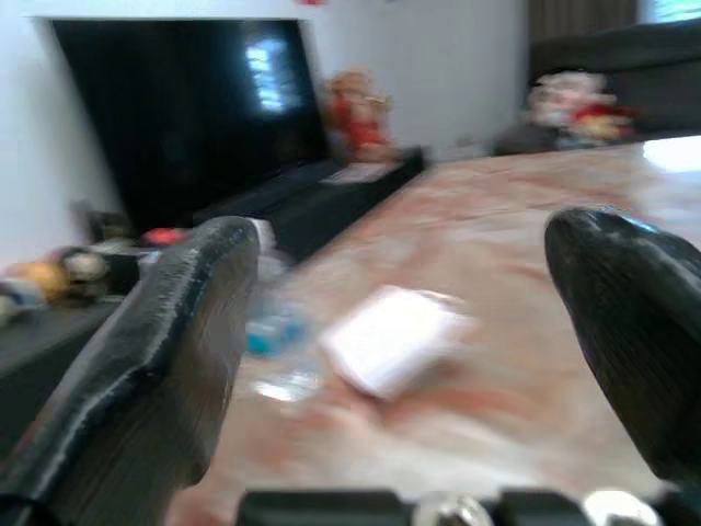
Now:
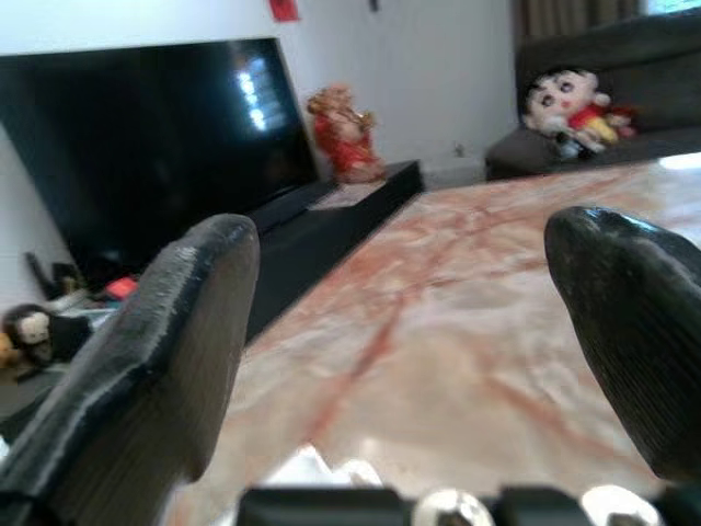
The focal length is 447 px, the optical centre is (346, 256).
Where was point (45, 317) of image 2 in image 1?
[91, 259]
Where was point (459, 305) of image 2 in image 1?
[481, 231]
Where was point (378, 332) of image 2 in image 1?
[419, 247]
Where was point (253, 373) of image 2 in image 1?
[323, 272]
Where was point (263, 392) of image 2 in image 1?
[335, 281]
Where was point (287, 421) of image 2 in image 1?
[360, 294]
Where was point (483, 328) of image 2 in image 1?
[501, 243]
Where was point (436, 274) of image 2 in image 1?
[461, 214]
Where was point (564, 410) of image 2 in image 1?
hidden
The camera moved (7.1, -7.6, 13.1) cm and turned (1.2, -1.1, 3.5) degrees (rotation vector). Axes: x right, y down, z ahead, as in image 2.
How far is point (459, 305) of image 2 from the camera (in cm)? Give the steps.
Same point in image 1: (481, 231)
Lens distortion: small
Without the rotation = (481, 231) rotated by (-1.2, 1.1, -3.5) degrees = (489, 232)
Parallax in y = 232 - 305 = -73 px
Pixels from centre = 232 - 256 = -24 px
Depth = (focal length * move down - pixels from centre * move ahead) / parallax = (447 * (-7.6) - (-24) * 13.1) / (-73) = (-3397.2 - (-314.4)) / (-73) = -3082.8 / (-73) = 42.2 cm
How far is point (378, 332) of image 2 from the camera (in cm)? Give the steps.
Same point in image 1: (419, 247)
Lens distortion: small
Without the rotation = (419, 247) rotated by (-1.2, 1.1, -3.5) degrees = (427, 252)
Parallax in y = 252 - 332 = -80 px
Pixels from centre = 252 - 256 = -4 px
Depth = (focal length * move down - pixels from centre * move ahead) / parallax = (447 * (-7.6) - (-4) * 13.1) / (-80) = (-3397.2 - (-52.4)) / (-80) = -3344.8 / (-80) = 41.8 cm
